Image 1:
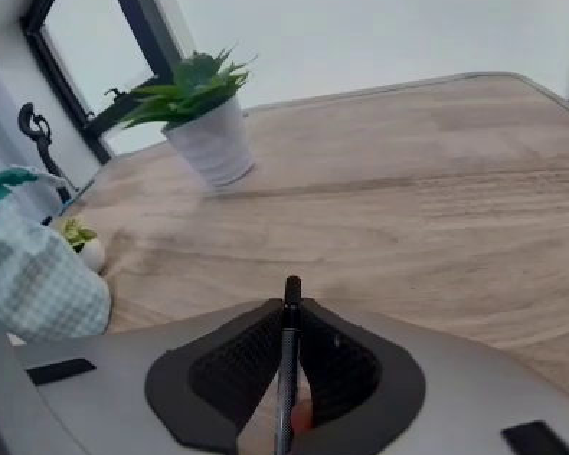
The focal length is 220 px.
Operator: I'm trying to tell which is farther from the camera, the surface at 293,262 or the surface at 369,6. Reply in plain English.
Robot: the surface at 369,6
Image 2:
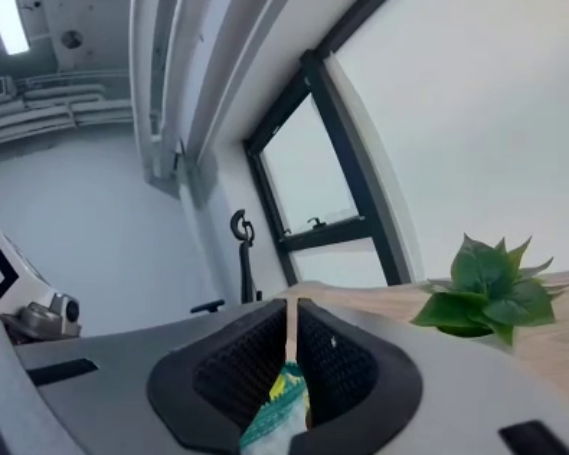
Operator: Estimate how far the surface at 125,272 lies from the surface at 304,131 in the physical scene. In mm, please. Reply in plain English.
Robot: Around 2146 mm.
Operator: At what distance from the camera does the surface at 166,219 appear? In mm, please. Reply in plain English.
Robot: Close to 2215 mm.
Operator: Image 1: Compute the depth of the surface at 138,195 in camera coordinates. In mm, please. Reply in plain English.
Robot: The surface at 138,195 sits about 379 mm away.
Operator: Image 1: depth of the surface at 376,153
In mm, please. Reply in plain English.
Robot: It's roughly 225 mm from the lens.
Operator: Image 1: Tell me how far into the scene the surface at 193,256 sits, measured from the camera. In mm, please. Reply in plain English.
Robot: 216 mm from the camera.
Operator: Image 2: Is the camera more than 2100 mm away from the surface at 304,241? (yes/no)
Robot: No.
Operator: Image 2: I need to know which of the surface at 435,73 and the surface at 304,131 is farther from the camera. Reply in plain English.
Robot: The surface at 304,131 is further away.
